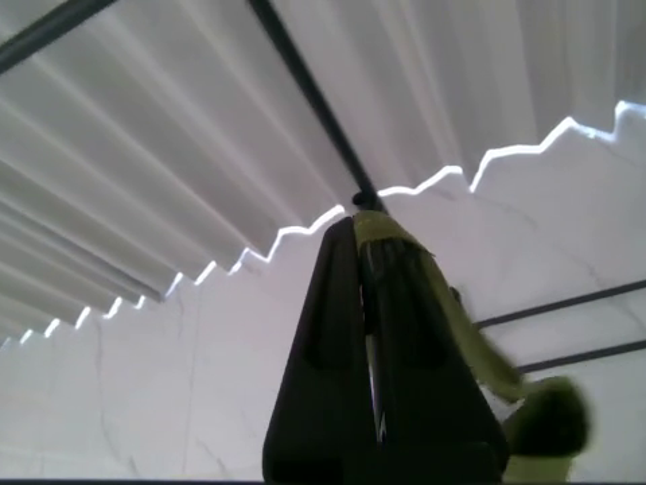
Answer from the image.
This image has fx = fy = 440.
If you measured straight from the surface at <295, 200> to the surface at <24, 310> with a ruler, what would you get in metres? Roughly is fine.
Straight line: 1.4 metres.
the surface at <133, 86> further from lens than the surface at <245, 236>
no
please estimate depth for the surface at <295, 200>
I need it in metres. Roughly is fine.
The depth is 1.5 metres.
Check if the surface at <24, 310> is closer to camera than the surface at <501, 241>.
no
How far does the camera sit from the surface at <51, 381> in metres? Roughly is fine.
1.9 metres or so.
